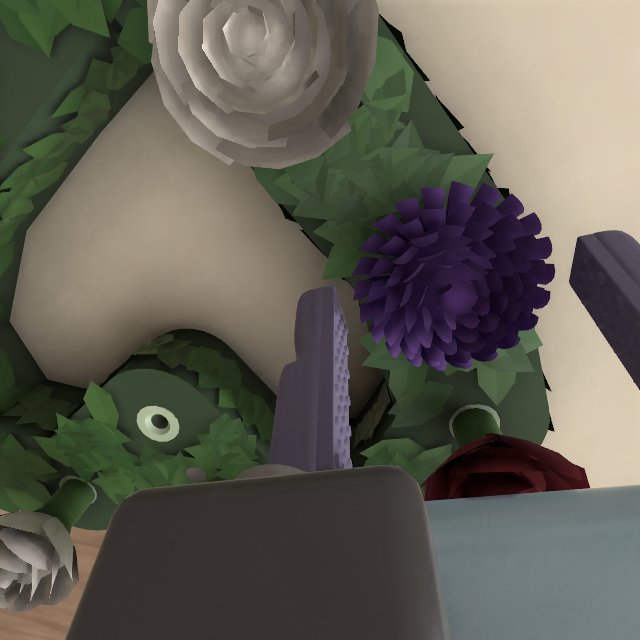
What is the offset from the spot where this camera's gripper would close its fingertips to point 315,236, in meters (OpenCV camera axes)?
(-0.008, -0.026, 0.029)

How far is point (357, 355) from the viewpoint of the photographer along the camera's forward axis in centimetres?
21.4

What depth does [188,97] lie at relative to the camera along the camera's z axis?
93mm

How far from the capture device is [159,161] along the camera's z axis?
187 millimetres

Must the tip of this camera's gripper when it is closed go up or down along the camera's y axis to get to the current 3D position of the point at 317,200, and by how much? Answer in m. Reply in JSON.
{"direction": "up", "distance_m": 0.037}

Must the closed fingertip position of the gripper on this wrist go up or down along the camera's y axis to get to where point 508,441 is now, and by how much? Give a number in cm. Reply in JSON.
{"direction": "down", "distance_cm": 4.8}

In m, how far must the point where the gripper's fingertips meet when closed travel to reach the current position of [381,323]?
0.014

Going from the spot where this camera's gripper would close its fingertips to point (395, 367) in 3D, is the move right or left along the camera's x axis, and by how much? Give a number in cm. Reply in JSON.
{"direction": "right", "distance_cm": 2.4}

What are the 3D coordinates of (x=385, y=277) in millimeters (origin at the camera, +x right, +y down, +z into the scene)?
(20, -13, 123)

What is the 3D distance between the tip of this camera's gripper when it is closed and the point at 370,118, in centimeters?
6.2

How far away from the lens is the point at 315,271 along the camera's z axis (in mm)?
199

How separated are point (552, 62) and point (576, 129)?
0.028 metres

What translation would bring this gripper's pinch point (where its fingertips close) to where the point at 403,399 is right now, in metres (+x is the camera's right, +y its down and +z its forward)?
(0.028, 0.038, 0.049)

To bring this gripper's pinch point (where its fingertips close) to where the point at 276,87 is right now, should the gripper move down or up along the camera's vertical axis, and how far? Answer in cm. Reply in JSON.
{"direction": "up", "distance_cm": 4.8}

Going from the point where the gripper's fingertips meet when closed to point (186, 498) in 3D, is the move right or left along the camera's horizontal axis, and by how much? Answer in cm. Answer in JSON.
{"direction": "left", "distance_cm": 2.0}

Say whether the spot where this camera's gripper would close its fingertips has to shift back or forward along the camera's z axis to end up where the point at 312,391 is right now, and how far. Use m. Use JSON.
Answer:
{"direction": "back", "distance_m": 0.031}

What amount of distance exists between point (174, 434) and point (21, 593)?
0.308 feet

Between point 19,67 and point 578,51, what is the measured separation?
203 millimetres

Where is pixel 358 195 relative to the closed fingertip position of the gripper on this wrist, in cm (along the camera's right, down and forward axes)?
(0.7, -3.8, 2.0)

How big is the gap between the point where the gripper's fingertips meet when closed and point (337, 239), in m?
0.036
